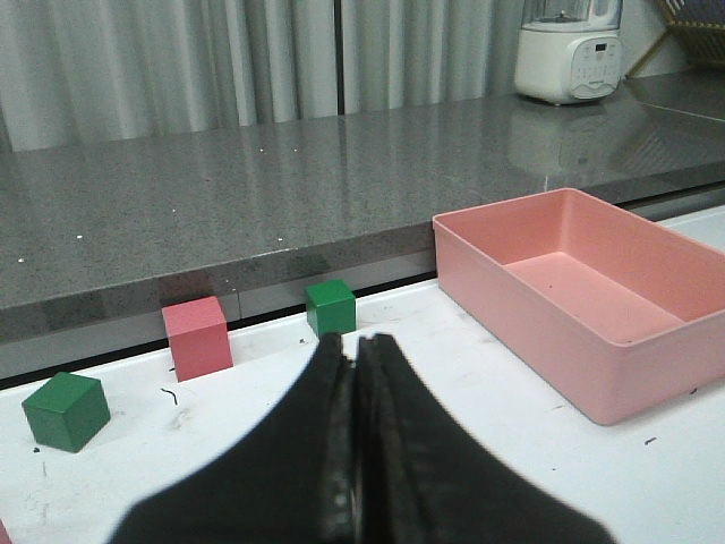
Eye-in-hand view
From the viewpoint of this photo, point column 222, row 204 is 79.8 cm away.
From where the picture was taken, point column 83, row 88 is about 108.5 cm away.
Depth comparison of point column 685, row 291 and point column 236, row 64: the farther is point column 236, row 64.
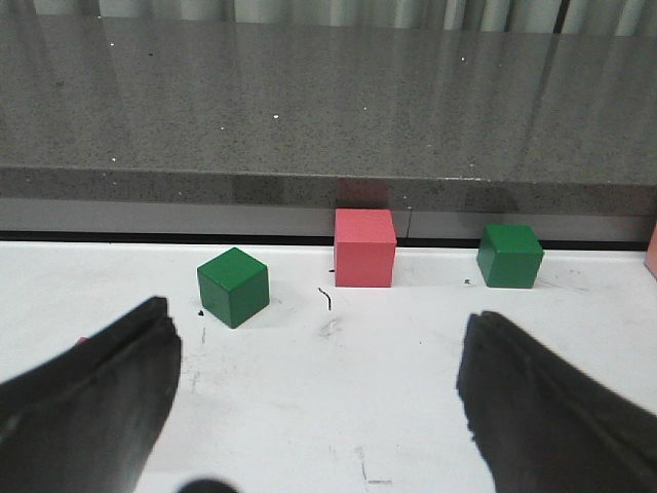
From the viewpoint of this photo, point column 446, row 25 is 105.5 cm away.
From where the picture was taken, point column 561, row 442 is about 7.8 cm away.
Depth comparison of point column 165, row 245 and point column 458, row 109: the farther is point column 458, row 109.
